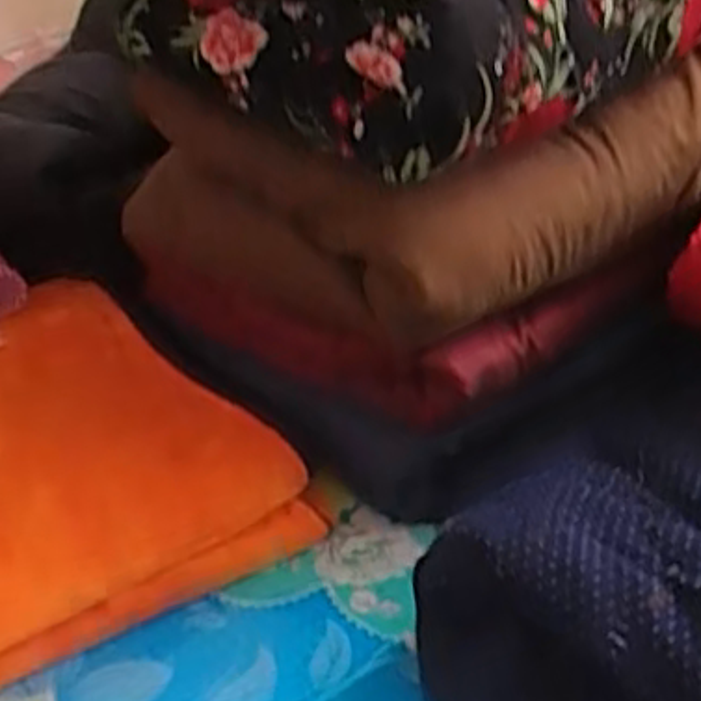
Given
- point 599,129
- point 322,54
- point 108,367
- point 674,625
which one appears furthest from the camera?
point 108,367

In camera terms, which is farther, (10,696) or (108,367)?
(108,367)

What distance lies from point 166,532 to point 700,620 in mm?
302

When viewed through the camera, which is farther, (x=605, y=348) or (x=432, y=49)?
(x=605, y=348)

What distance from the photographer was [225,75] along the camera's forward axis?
26.30 inches

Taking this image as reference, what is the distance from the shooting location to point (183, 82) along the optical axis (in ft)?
2.292

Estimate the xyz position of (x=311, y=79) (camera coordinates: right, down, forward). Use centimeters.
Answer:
(-2.2, -14.9, 62.1)

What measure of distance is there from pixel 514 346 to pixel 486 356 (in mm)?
25

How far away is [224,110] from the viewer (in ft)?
2.218

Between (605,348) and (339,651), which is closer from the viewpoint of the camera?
(339,651)

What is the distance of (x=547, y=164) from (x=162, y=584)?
331mm

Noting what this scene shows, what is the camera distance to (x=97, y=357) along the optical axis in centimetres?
78.9

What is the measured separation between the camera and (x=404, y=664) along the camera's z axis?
0.637 m

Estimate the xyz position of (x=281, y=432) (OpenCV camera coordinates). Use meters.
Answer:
(-0.046, 0.054, 0.751)

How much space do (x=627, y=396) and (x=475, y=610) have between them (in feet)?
0.662

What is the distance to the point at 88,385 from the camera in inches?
29.94

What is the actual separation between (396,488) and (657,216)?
234mm

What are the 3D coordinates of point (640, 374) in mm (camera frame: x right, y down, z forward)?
(178, 15, 726)

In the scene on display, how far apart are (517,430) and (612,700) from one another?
0.686 feet

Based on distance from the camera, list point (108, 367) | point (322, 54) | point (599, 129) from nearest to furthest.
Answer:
point (322, 54) < point (599, 129) < point (108, 367)

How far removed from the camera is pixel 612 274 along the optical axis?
74.0cm

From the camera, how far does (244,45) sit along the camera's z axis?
0.658m

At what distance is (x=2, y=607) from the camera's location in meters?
0.627
